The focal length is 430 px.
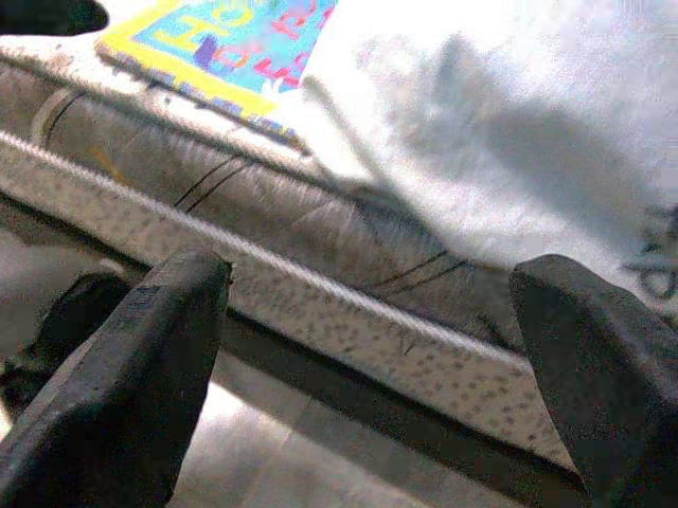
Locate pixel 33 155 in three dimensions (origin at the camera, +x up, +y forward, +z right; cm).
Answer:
(8.0, 35.8, -25.1)

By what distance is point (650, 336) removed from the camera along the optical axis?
0.213 ft

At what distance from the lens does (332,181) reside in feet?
0.759

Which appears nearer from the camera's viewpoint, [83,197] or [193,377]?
[193,377]

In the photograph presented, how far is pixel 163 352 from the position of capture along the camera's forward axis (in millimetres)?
65

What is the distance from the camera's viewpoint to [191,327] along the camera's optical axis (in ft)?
0.248

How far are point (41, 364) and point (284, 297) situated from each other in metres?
0.180

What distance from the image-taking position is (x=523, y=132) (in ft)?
0.503

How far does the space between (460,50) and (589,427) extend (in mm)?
131

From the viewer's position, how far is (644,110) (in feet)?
0.426

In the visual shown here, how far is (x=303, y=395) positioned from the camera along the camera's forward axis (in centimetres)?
57.6

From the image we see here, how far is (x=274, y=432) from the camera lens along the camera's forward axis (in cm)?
55.2

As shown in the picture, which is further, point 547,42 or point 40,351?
point 40,351

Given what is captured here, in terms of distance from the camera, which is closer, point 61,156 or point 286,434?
point 61,156

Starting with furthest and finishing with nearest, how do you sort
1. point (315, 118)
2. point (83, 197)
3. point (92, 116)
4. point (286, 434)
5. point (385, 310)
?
point (286, 434), point (83, 197), point (92, 116), point (385, 310), point (315, 118)

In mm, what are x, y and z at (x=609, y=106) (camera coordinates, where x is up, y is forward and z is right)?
(45, 134, 84)

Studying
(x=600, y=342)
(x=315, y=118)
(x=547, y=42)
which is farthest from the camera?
(x=315, y=118)

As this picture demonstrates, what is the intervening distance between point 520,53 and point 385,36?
0.187ft

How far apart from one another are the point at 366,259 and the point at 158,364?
7.08 inches

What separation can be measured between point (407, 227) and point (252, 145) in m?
0.103

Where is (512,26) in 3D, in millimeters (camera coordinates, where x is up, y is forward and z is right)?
(75, 144, 58)

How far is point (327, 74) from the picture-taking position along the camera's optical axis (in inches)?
7.93

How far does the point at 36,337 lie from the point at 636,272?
352 mm
